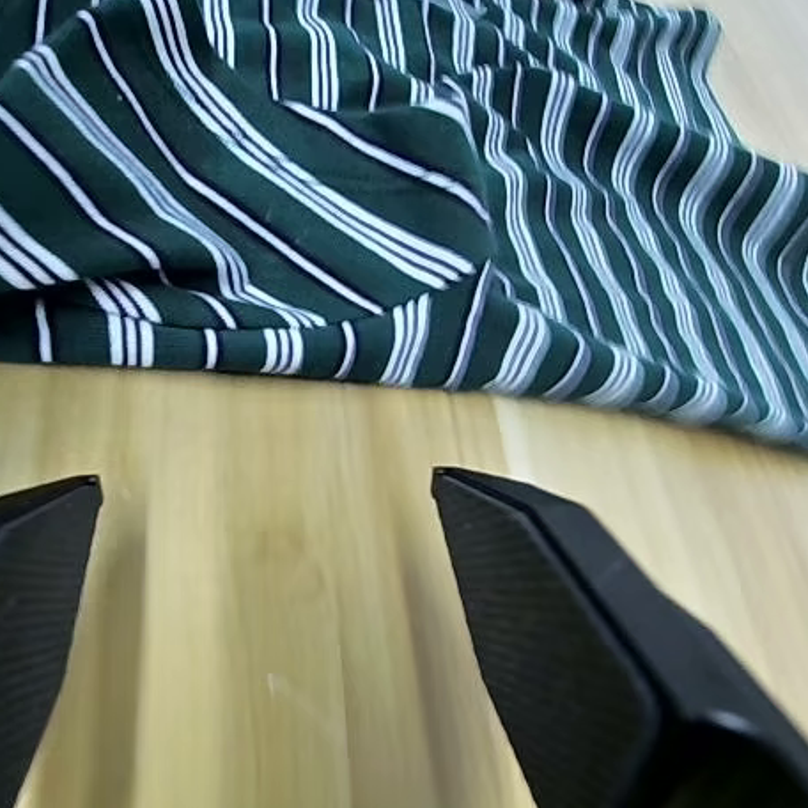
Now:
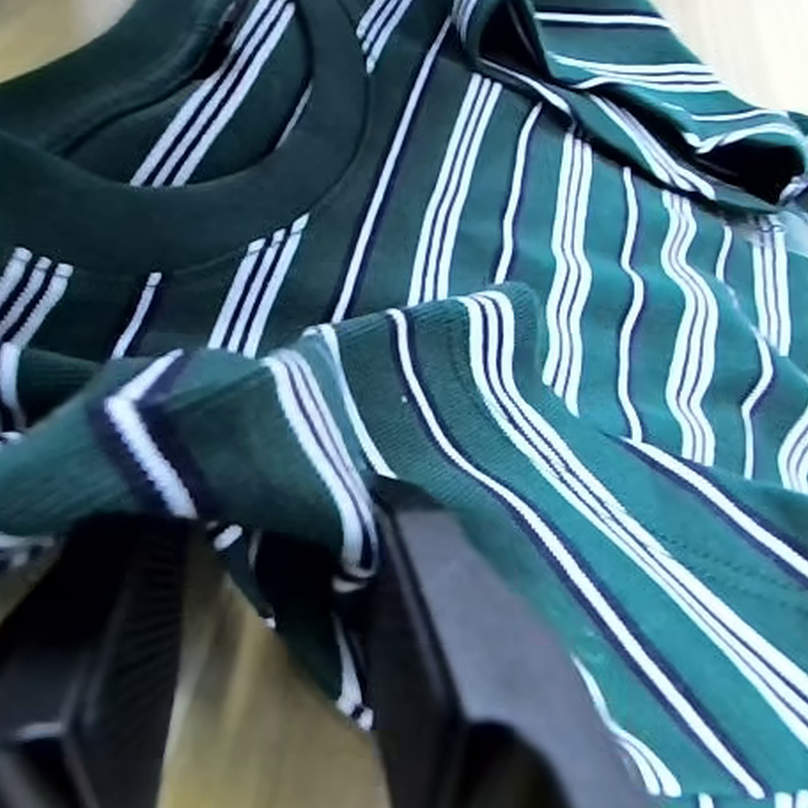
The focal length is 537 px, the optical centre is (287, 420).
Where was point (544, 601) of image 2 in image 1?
[234, 248]
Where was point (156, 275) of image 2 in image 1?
out of view
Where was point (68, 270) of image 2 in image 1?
out of view
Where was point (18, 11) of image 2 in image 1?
out of view
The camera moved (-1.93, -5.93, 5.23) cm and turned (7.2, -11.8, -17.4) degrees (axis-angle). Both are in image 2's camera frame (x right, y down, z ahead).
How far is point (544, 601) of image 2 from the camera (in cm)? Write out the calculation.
In image 1: (234, 248)
Lens distortion: small
Without the rotation = (234, 248) rotated by (-7.2, 11.8, 17.4) degrees = (386, 327)
Parallax in y = 327 - 601 = -274 px
Pixels from centre = 327 - 420 = -93 px
Depth = (focal length × move down - pixels from centre × move ahead) / parallax = (537 × (-5.93) - (-93) × 5.23) / (-274) = (-3184.41 - (-486.39)) / (-274) = -2698.02 / (-274) = 9.8 cm
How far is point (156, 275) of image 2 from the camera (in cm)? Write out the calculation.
In image 1: out of view, so can't triangulate
Depth by eye ≈ 10.7 cm
